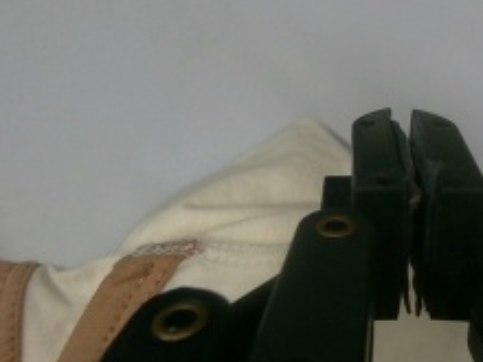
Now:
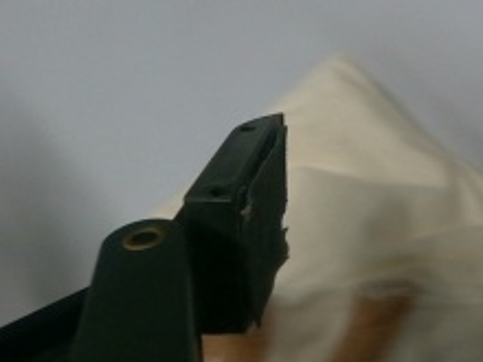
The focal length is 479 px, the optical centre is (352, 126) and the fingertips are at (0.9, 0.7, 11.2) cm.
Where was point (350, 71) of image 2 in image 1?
[313, 130]
